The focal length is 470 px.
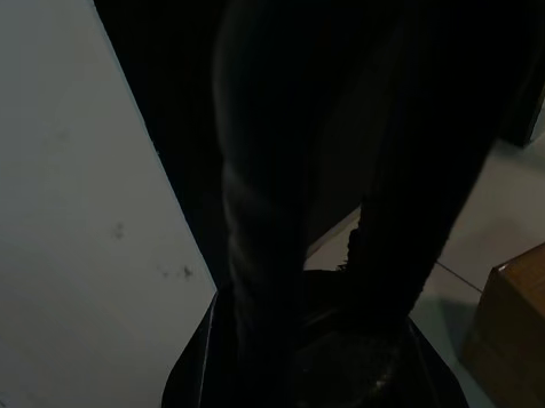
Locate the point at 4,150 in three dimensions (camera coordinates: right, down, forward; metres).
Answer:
(-0.192, -0.038, 0.323)

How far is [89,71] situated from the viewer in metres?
0.334

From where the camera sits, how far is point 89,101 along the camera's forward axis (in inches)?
13.64

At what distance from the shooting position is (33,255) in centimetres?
38.4

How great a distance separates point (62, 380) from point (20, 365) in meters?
0.061

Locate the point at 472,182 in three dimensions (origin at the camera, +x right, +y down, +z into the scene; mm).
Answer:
(27, -3, 63)

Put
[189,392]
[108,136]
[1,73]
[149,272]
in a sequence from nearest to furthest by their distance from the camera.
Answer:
[189,392] < [1,73] < [108,136] < [149,272]

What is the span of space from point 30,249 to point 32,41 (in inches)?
6.79

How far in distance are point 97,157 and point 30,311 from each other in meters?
0.160

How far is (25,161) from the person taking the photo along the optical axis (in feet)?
1.107

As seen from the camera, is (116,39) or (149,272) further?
(149,272)

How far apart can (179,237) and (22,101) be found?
0.719 feet

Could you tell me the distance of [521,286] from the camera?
0.596 meters

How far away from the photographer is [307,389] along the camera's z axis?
66 mm

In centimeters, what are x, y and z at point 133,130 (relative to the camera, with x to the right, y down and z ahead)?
(-11.7, -6.2, 38.6)

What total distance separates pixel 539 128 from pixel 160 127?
0.948m

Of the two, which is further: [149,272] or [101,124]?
[149,272]

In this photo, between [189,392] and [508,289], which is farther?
[508,289]

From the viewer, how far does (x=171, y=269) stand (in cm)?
50.8

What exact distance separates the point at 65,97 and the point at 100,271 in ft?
0.596

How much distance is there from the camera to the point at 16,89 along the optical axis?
1.006 ft

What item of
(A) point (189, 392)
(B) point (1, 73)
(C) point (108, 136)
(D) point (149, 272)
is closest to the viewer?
(A) point (189, 392)

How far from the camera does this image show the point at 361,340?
2.68 inches
